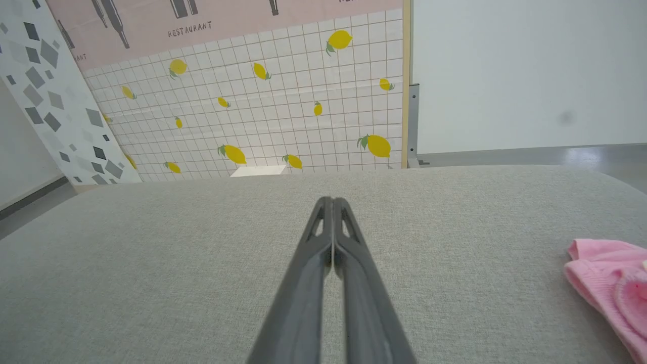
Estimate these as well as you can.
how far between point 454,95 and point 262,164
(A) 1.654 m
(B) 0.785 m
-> (B)
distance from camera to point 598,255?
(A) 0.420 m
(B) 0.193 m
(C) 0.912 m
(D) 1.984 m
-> (B)
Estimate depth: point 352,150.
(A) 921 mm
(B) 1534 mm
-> (A)
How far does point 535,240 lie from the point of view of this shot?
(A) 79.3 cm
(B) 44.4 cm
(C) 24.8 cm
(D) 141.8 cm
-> (C)
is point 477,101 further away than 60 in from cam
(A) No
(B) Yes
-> (A)
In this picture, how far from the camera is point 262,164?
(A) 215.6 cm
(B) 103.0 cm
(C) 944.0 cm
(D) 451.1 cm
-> (B)
